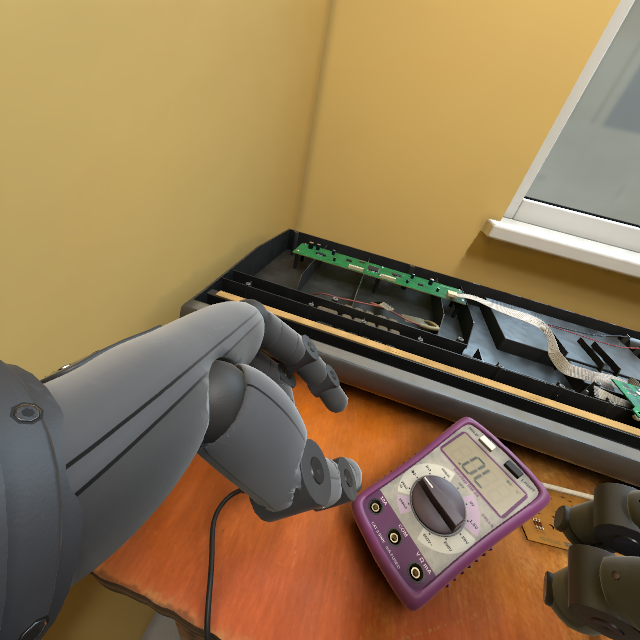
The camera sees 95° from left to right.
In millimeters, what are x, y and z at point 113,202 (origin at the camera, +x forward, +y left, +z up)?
(251, 179, 102)

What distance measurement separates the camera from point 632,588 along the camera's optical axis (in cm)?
7.4

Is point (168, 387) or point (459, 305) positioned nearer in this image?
point (168, 387)

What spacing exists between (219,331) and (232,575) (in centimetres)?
18.8

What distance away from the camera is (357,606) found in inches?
7.39

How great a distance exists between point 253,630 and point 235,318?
0.634ft

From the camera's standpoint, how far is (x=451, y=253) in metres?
0.73

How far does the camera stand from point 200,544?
0.647ft

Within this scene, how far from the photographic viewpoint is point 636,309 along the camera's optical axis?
683mm

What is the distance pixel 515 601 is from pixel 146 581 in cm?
25.2

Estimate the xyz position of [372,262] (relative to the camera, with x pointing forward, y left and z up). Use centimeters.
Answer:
(60.0, -10.9, 11.9)

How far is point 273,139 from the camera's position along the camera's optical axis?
505 mm

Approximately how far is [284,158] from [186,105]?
307 mm

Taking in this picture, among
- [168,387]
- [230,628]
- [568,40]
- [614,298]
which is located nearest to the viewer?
[168,387]

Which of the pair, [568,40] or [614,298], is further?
[614,298]

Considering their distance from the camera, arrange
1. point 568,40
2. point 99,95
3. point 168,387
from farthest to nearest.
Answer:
point 568,40
point 99,95
point 168,387

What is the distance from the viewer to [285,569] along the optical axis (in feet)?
0.64

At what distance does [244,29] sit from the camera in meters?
0.34

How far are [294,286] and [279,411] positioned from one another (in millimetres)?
421

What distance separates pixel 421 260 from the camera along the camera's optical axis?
0.75m

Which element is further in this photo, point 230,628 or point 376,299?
point 376,299

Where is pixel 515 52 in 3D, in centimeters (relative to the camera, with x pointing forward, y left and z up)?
(52.6, -35.6, 48.7)

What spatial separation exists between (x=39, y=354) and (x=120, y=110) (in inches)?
8.09
